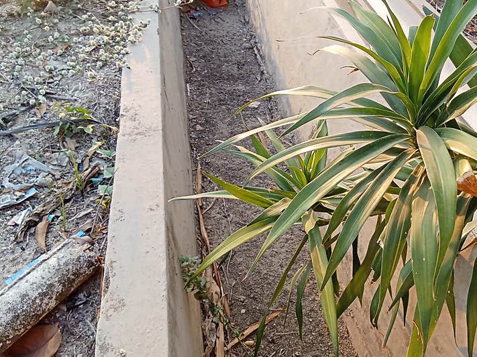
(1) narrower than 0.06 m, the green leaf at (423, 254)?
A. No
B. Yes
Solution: B
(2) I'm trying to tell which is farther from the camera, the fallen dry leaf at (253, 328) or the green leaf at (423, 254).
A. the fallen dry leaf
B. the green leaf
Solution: A
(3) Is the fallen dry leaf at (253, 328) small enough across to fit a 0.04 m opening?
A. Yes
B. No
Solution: A
